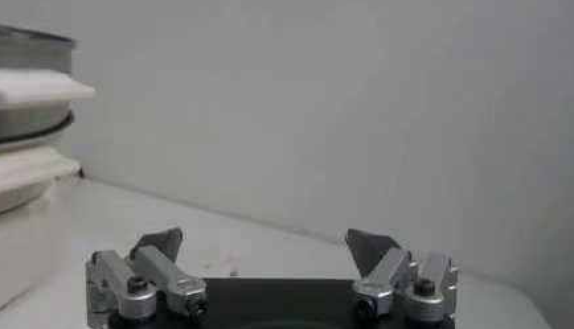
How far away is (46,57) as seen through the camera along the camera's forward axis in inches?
12.46

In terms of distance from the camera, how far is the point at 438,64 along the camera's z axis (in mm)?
548

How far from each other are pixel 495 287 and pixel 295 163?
294mm

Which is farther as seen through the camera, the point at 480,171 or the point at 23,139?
the point at 480,171

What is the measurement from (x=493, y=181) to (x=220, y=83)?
37.3cm

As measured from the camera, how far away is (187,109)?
0.61 meters

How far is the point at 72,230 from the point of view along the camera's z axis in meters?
0.49

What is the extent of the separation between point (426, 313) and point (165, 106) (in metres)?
0.53

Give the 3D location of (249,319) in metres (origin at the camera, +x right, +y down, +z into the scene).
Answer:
(-0.013, 0.051, 0.147)

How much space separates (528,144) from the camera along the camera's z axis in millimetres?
552

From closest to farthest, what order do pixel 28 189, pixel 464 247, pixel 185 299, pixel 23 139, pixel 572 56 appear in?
pixel 185 299 < pixel 23 139 < pixel 28 189 < pixel 572 56 < pixel 464 247

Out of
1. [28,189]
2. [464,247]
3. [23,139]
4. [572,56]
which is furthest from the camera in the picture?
[464,247]

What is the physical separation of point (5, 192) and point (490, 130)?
52.2 centimetres

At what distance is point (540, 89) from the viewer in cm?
53.6

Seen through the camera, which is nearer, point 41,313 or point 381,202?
point 41,313

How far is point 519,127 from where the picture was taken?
0.55 meters

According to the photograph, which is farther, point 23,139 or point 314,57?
point 314,57

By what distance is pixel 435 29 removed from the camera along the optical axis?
21.20 inches

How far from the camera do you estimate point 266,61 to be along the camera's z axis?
58.1 cm

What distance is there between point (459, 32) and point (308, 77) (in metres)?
0.19

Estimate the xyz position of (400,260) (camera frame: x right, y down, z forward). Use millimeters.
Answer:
(45, 39, 186)

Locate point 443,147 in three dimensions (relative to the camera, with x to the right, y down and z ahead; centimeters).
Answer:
(19.5, -2.2, 57.0)

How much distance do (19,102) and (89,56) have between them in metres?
0.41
